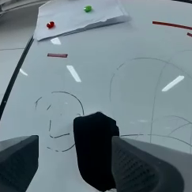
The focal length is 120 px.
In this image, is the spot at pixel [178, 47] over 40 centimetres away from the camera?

No

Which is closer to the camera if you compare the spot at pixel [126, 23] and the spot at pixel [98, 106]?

The spot at pixel [98, 106]

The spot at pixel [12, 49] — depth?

151.4 centimetres

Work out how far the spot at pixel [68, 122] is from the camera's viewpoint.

24.6 centimetres

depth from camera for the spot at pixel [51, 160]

22.5 centimetres

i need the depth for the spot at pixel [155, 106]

23.8 centimetres

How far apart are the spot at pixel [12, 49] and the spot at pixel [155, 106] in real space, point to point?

207.6 centimetres

